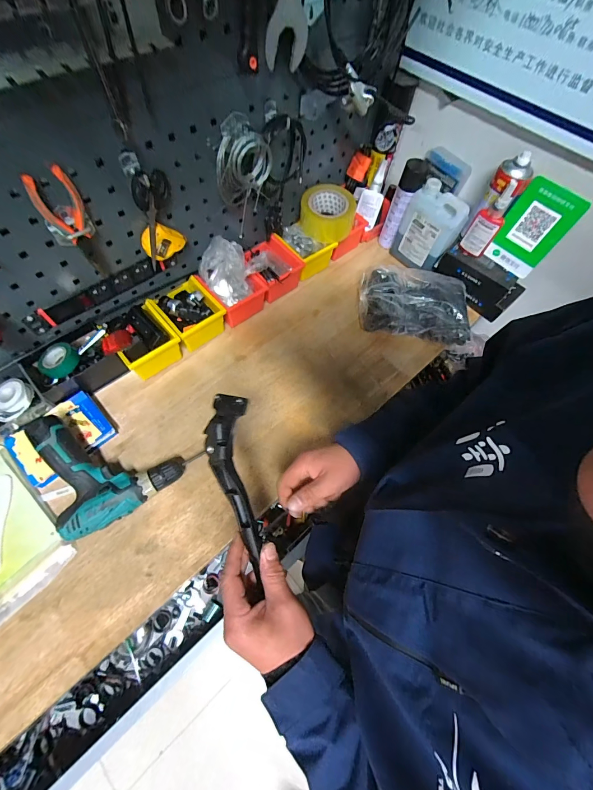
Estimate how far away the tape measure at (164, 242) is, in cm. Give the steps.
Opposite edges: (143, 230), (182, 250)
Actual size: about 7.7 cm
Size in the image = sqrt((182 - 143)^2 + (250 - 230)^2) = 44 px
Focal length: about 330 px
Depth = focal length * actual size / size in the image = 330 * 7.7 / 44 = 57.8 cm
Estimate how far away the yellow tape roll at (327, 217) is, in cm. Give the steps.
Opposite edges: (327, 183), (327, 244)
Actual size: about 14.2 cm
Size in the image = 244 - 183 = 61 px
Depth = focal length * actual size / size in the image = 330 * 14.2 / 61 = 76.8 cm
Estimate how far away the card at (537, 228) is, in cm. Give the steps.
Opposite edges: (566, 188), (502, 268)
Actual size: about 20.9 cm
Size in the image = sqrt((566 - 502)^2 + (268 - 188)^2) = 102 px
Depth = focal length * actual size / size in the image = 330 * 20.9 / 102 = 67.6 cm
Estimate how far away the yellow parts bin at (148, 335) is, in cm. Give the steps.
Opposite edges: (130, 310), (170, 366)
Actual size: about 13.5 cm
Size in the image = sqrt((170 - 130)^2 + (366 - 310)^2) = 69 px
Depth = focal length * actual size / size in the image = 330 * 13.5 / 69 = 64.6 cm
